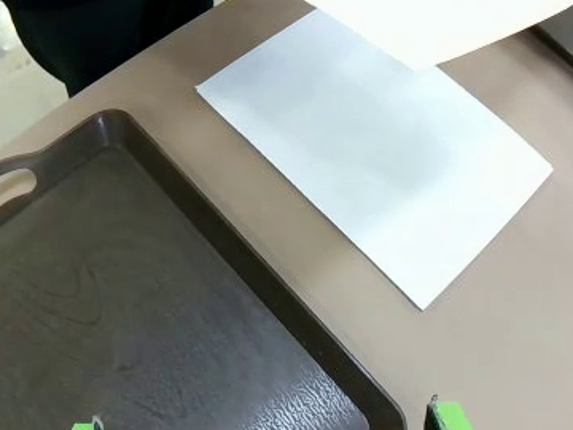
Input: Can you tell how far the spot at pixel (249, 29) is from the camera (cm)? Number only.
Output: 59.1
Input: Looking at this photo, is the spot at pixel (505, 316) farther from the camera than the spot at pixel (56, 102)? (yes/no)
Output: no
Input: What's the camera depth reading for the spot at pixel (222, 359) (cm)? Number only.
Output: 43.8
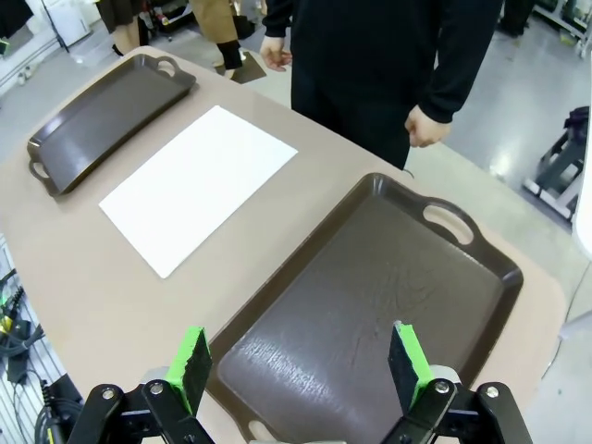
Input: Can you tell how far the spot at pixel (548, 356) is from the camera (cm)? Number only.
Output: 36.8
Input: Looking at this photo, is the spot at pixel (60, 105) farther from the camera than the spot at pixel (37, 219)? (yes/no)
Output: yes
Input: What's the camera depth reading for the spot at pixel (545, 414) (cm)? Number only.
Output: 102.5
